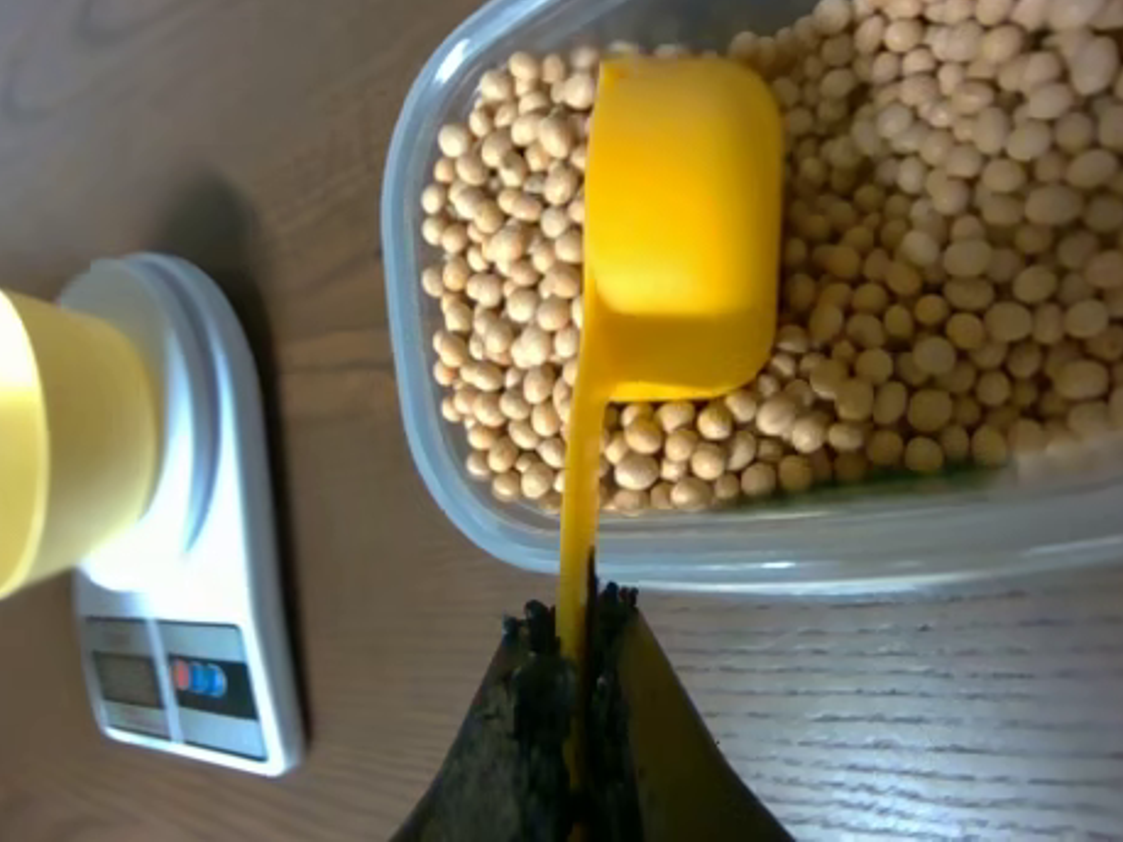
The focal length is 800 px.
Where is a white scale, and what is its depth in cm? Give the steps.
Location: (187, 666)
Opposite edges: (135, 255), (199, 760)
Size in the image = √((199 − 135)² + (760 − 255)²) = 509 px
Real size ≈ 21.7 cm
Distance from the camera = focal length × real size ÷ size in the image = 800 × 21.7 ÷ 509 = 34.1 cm
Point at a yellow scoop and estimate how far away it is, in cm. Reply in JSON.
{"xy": [688, 128], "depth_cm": 12.5}
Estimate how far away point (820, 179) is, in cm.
14.5
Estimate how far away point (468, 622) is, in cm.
26.3
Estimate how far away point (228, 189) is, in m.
0.347
